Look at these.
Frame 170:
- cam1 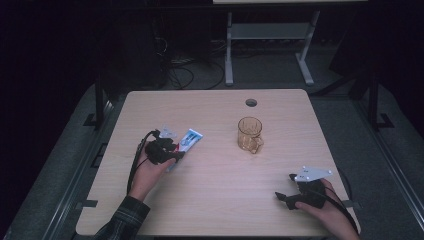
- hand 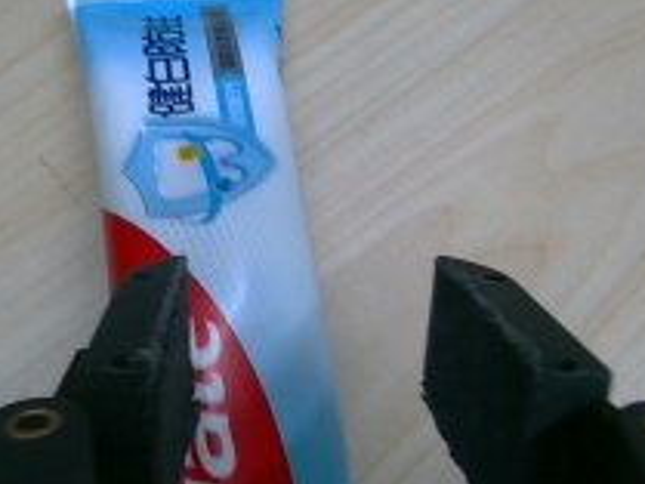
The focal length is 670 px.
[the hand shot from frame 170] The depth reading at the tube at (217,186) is 5.5 inches.
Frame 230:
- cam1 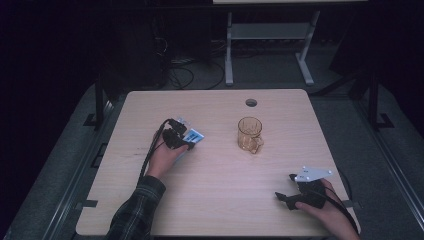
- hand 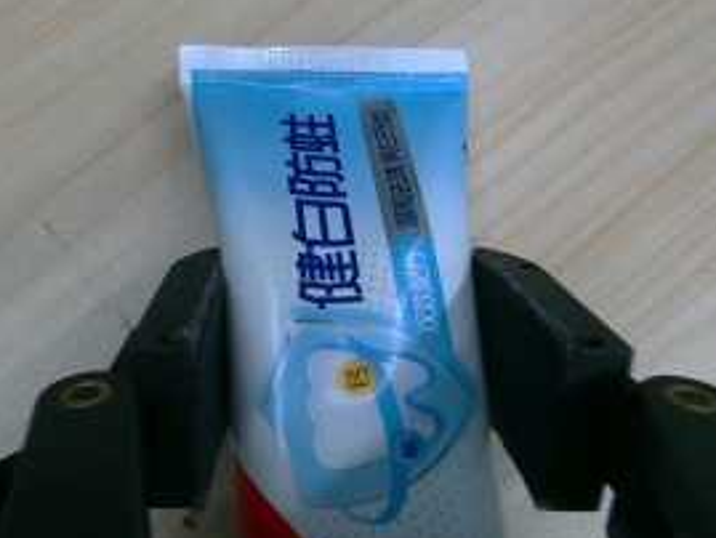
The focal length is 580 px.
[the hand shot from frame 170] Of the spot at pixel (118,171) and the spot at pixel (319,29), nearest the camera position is the spot at pixel (118,171).
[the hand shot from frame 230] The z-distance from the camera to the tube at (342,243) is 3.3 inches.
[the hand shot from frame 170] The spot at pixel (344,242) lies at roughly 6.5 inches from the camera.
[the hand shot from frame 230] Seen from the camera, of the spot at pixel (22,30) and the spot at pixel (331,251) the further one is the spot at pixel (22,30).
